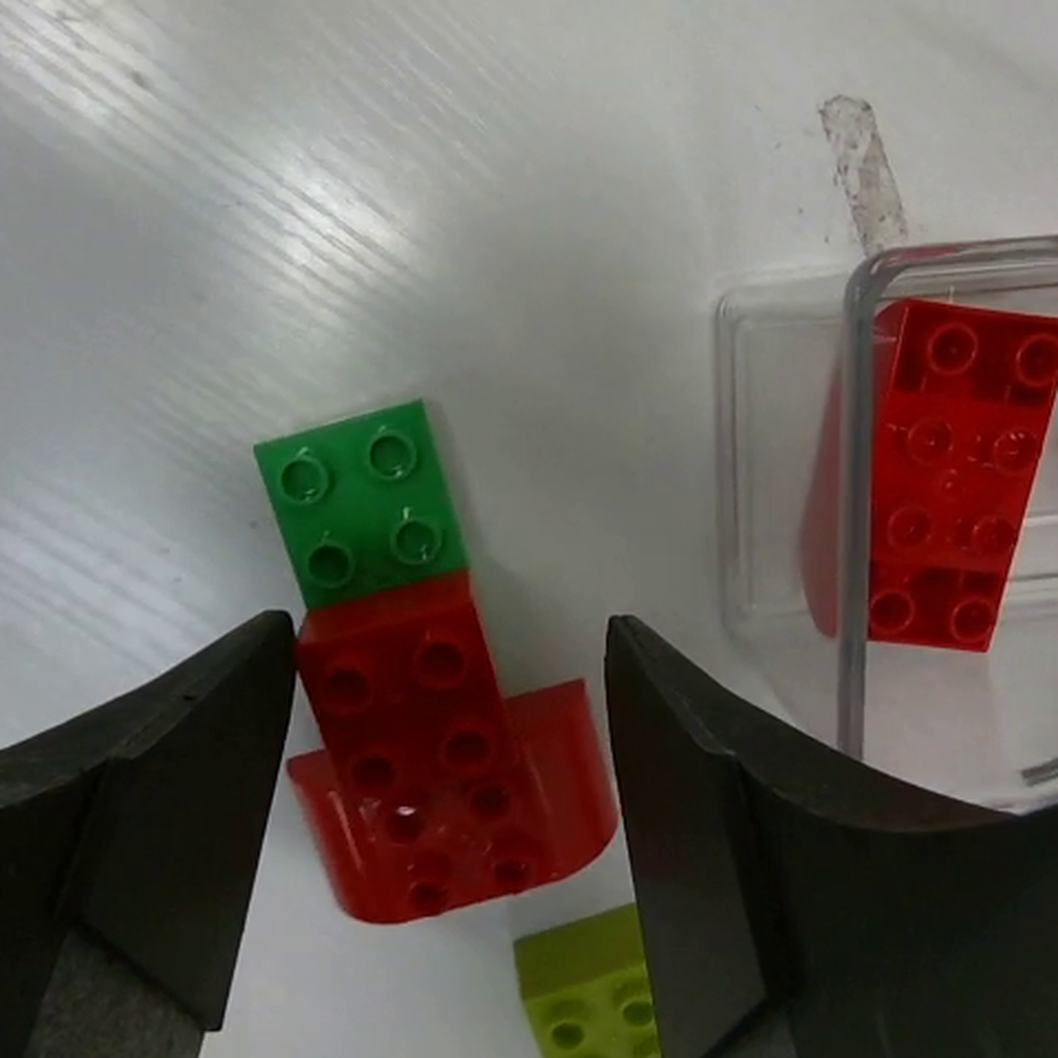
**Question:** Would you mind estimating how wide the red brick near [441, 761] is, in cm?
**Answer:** 3.1

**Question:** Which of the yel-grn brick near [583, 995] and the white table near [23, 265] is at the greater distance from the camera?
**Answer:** yel-grn brick

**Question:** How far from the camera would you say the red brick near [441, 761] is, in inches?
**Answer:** 5.8

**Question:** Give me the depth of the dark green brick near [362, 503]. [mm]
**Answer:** 155

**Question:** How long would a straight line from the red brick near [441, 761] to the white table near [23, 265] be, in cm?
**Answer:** 12.0

